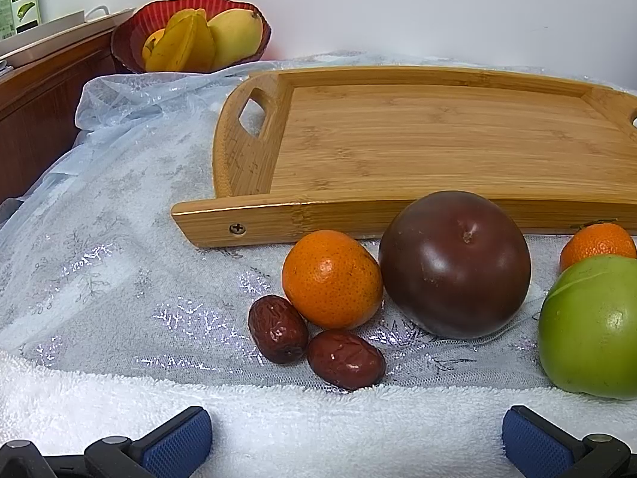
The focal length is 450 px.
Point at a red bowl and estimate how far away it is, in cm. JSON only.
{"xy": [130, 36], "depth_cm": 47.4}
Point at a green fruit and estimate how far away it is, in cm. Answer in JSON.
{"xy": [609, 315], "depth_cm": 13.8}
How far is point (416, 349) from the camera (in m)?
0.182
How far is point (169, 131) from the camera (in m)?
0.351
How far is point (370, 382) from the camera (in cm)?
16.0
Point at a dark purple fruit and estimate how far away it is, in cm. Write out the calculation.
Pixel: (453, 258)
Endpoints: (402, 211), (511, 319)
Size in the image = sqrt((511 - 402)**2 + (319 - 211)**2) = 153 px
Actual size ~ 6.1 cm
Depth = focal length * actual size / size in the image = 450 * 6.1 / 153 = 17.9 cm
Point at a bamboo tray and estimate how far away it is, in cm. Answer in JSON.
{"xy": [350, 144], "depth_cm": 29.1}
